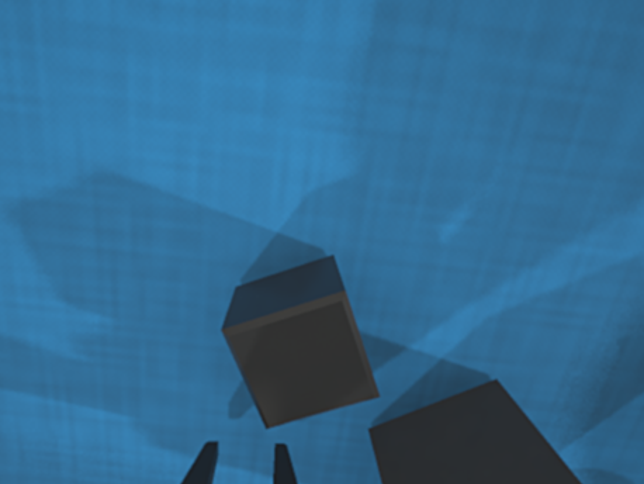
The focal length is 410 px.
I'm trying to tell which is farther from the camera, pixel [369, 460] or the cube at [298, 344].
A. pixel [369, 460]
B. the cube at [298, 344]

A

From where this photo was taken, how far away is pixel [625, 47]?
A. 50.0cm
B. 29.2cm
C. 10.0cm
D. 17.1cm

C

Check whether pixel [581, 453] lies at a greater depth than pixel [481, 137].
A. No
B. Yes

B

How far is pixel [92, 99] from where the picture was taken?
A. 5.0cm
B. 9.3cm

B

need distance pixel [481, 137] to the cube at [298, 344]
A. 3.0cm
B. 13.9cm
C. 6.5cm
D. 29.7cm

C

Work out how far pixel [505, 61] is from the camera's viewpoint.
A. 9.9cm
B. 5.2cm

A

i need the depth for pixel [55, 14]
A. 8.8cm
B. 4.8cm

A

